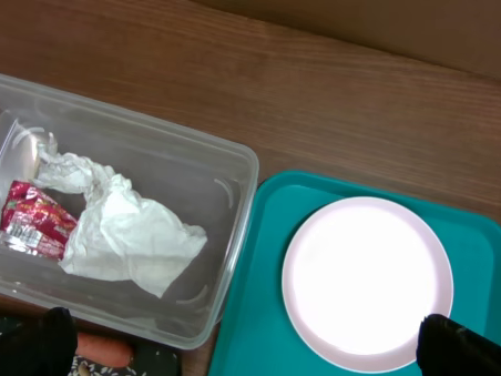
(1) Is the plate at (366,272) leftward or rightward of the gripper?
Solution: right
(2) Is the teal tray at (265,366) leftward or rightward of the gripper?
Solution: right
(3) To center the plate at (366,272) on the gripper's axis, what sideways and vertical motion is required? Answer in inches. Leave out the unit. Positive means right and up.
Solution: (5, -7)
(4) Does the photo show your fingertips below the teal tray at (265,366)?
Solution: no
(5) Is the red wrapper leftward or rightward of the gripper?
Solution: left
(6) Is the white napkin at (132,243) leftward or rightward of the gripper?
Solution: left
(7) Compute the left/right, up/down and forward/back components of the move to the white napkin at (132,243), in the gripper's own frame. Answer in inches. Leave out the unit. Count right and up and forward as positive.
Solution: (-5, -5, 10)
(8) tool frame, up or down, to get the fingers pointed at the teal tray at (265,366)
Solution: down
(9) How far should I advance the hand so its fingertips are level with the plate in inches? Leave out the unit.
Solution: 10
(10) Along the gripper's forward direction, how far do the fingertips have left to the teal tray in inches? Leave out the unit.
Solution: 8
